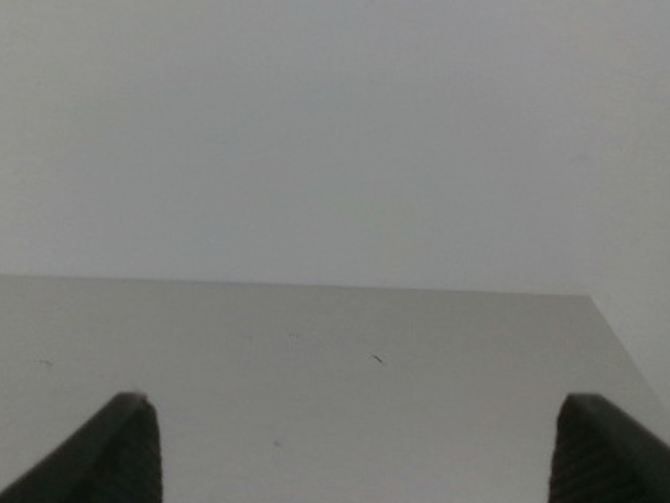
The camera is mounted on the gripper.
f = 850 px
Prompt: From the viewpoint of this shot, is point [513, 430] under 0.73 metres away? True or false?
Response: true

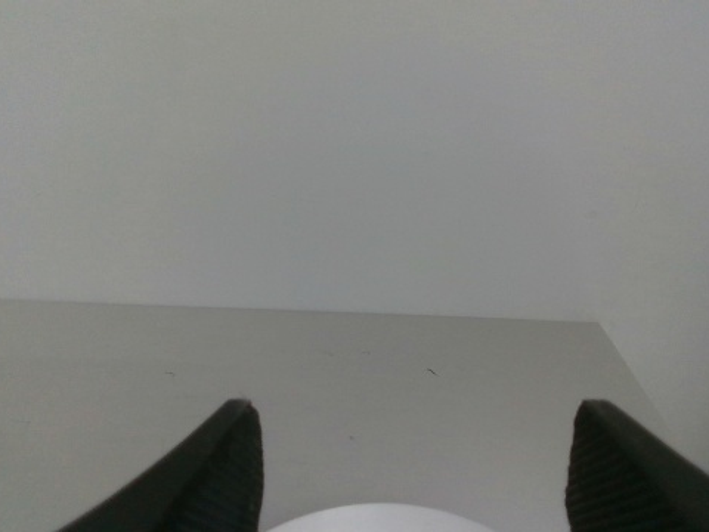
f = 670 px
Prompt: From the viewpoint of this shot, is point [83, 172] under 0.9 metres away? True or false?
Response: true

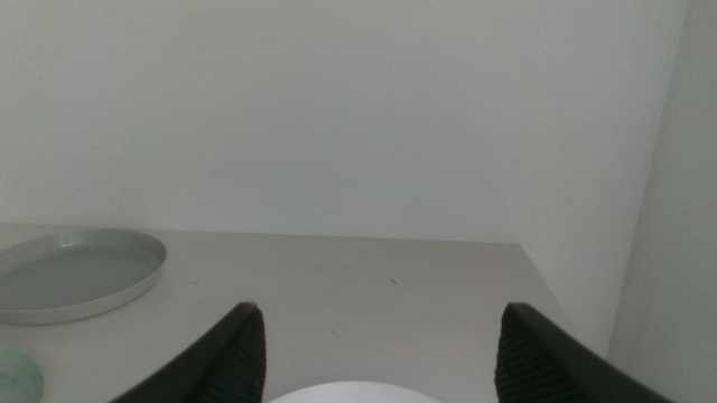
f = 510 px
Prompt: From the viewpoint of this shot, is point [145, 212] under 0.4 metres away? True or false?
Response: false

